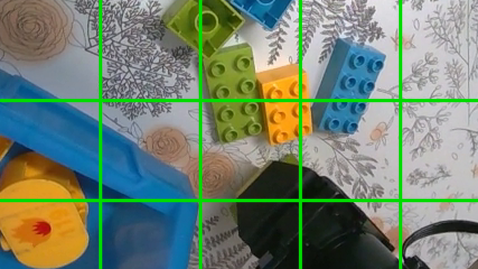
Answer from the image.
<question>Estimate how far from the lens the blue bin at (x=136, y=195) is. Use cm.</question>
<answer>23.3 cm</answer>
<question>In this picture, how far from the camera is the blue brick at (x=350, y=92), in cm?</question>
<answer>30.8 cm</answer>
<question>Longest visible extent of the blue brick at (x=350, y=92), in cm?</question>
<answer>6.3 cm</answer>
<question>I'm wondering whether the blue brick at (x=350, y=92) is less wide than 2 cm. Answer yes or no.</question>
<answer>No</answer>
